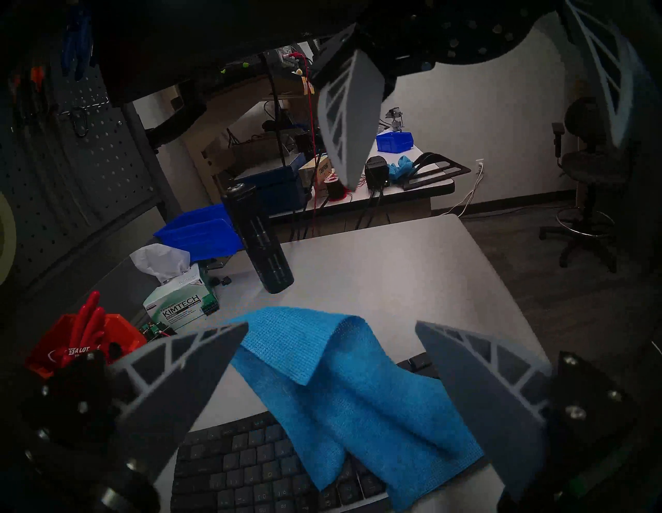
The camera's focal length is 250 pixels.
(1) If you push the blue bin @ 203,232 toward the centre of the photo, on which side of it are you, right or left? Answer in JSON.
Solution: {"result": "left"}
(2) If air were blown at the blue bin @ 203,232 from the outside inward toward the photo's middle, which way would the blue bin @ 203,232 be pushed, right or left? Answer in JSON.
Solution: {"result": "right"}
